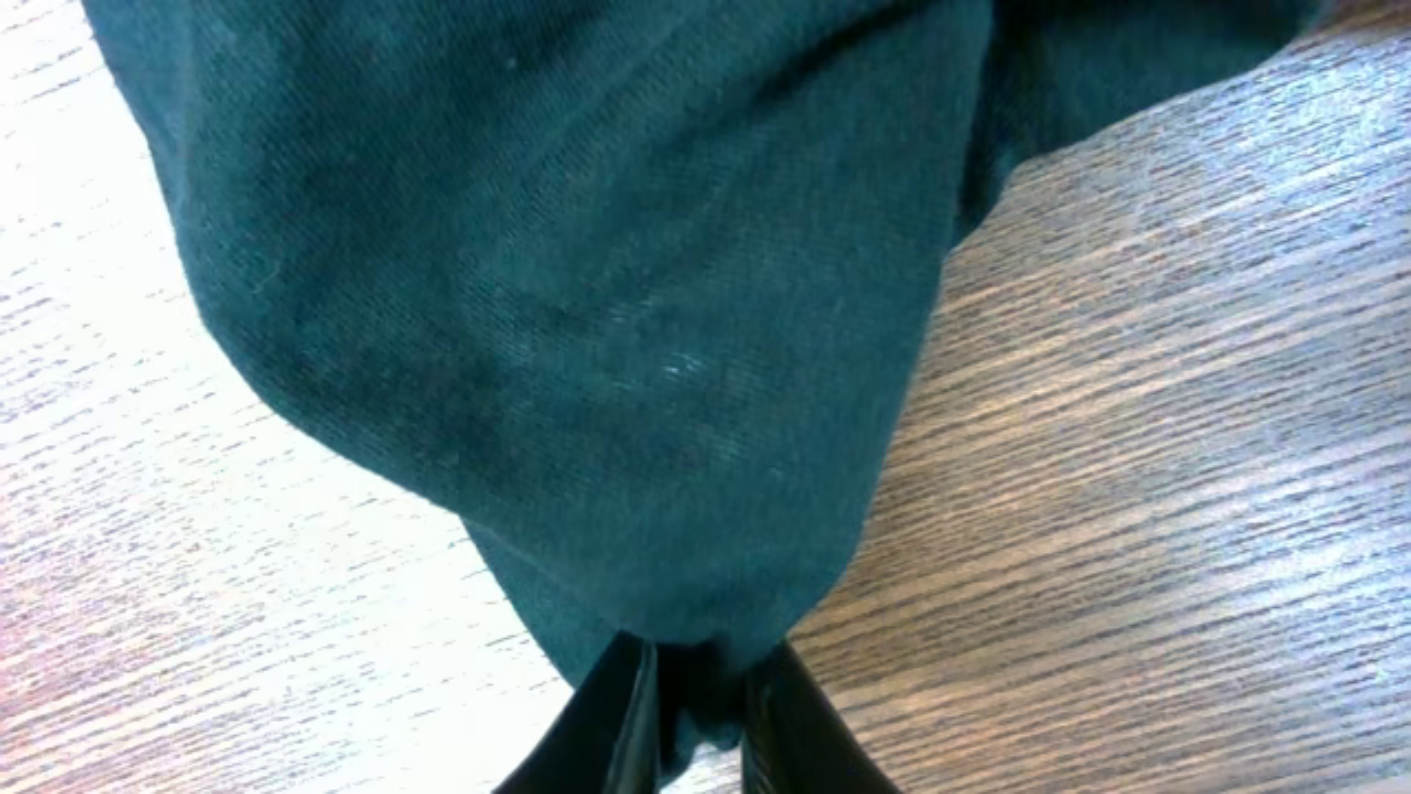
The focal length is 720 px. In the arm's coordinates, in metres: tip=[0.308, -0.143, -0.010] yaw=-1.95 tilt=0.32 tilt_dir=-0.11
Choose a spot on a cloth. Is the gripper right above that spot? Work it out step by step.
Cloth: at (569, 223)
Going straight down, the gripper lands at: (697, 650)
Gap right in the image ≈ -0.012 m
Gap up in the image ≈ 0.054 m
Image right, in the arm's axes = (cos(yaw), sin(yaw)) = (cos(-1.95), sin(-1.95)) = (-0.370, -0.929)
Image up, in the arm's axes = (-sin(yaw), cos(yaw)) = (0.929, -0.370)
Move = gap right × image right + gap up × image up = -0.012 × (-0.370, -0.929) + 0.054 × (0.929, -0.370) = (0.055, -0.009) m
New position = tip + move = (0.308, -0.143) + (0.055, -0.009) = (0.363, -0.152) m
Distance to move = √(0.055² + (-0.009)²) = 0.056 m
Lined up (within 0.02 m)? 0.056 ≥ 0.02, so no
